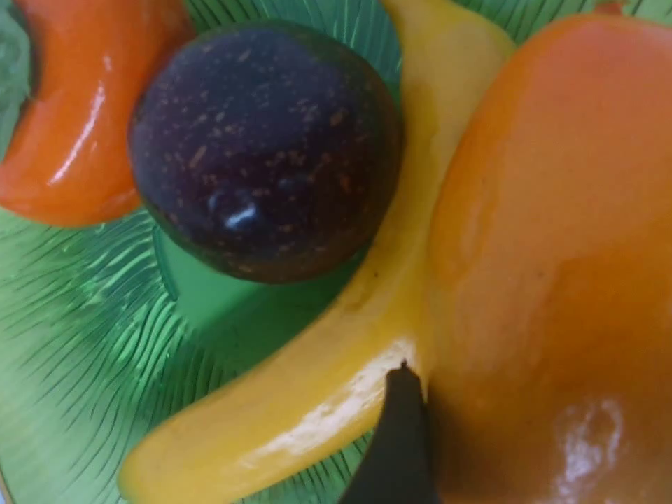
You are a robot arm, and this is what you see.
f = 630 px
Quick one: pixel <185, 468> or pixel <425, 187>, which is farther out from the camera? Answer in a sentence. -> Between pixel <425, 187> and pixel <185, 468>, the greater distance from the camera belongs to pixel <185, 468>.
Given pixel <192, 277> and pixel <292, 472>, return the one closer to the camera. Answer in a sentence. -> Between pixel <292, 472> and pixel <192, 277>, the nearer to the camera turns out to be pixel <292, 472>.
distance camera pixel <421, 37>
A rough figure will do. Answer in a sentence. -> From the lens, pixel <421, 37> is about 15 centimeters away.
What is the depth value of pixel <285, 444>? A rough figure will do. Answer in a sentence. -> Pixel <285, 444> appears at a camera distance of 16 centimeters.
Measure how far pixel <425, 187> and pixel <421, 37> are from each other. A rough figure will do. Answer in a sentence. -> In the real scene, pixel <425, 187> and pixel <421, 37> are separated by 4 centimeters, point to point.
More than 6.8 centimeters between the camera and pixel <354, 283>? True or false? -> true
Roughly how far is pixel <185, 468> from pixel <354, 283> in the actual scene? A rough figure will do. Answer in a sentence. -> In the real scene, pixel <185, 468> and pixel <354, 283> are separated by 7 centimeters, point to point.
